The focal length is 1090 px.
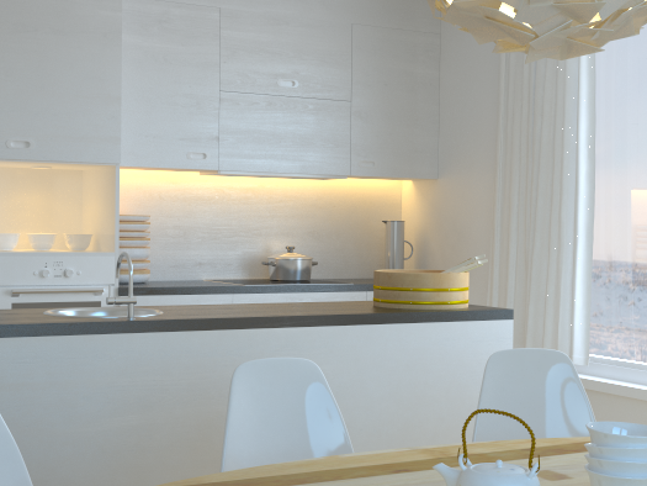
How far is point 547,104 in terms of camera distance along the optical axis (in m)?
5.45

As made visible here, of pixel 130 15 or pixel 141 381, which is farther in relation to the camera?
pixel 130 15

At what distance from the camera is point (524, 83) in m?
5.63

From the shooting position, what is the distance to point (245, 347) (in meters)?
3.65

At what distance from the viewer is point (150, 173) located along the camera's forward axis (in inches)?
236

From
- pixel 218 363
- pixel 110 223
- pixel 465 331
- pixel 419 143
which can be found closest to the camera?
pixel 218 363

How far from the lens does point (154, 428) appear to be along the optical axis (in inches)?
138

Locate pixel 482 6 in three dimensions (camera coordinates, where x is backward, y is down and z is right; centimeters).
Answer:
(-199, -43, 29)

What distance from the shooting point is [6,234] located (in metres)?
5.28

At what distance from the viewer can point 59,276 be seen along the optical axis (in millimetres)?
5177

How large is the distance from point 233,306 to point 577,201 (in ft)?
6.49

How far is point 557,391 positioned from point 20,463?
1593 mm

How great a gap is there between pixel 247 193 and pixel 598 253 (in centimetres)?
203

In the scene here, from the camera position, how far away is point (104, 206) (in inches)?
215

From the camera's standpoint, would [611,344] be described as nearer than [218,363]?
No

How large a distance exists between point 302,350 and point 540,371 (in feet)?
2.87

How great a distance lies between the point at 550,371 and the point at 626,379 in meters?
2.06

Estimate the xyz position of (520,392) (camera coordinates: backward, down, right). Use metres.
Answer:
(-3.23, 0.45, 0.59)

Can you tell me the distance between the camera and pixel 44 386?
3.33m

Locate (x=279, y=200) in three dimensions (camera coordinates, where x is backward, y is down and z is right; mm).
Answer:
(-6365, -247, -258)

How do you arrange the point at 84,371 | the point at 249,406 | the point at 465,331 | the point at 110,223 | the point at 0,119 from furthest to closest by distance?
the point at 110,223
the point at 0,119
the point at 465,331
the point at 84,371
the point at 249,406

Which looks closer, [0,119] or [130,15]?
[0,119]

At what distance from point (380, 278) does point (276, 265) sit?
196 centimetres
